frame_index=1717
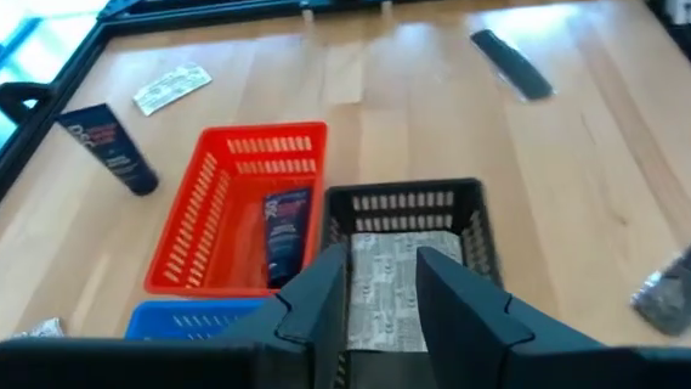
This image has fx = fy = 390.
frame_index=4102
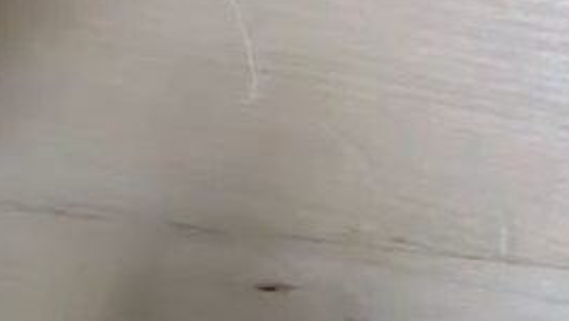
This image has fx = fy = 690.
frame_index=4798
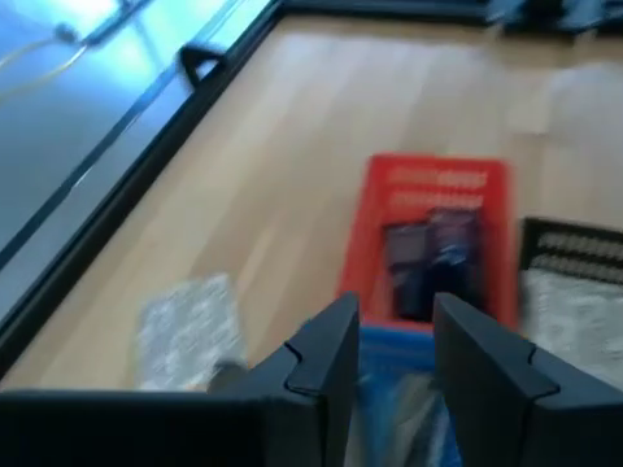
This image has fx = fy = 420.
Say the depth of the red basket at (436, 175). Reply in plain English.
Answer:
Roughly 34.4 cm.
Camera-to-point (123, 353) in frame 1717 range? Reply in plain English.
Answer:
Approximately 3.5 cm.
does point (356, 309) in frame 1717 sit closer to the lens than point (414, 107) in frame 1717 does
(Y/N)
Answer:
Y
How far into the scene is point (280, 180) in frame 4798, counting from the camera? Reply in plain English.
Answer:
It's 43.4 cm away.
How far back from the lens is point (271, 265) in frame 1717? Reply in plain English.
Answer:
Maybe 29.8 cm.
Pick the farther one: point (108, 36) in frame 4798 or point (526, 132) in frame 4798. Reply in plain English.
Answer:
Point (108, 36) in frame 4798 is deeper.
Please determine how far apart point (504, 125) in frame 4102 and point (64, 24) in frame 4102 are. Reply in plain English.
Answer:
Around 6.6 cm, point to point.
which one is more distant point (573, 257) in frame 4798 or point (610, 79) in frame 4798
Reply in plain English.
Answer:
My answer is point (610, 79) in frame 4798.
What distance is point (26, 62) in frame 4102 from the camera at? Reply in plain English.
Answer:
Close to 10.0 cm.
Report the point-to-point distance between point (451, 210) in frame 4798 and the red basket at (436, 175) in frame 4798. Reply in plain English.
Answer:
Approximately 3.2 cm.
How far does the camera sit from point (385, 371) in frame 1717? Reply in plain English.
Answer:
26.2 cm from the camera.
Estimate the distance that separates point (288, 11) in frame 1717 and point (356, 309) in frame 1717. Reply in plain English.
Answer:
It comes to 43.8 cm.
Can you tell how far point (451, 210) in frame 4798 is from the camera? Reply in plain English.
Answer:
About 34.4 cm from the camera.
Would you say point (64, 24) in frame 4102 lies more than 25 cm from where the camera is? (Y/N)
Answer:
N
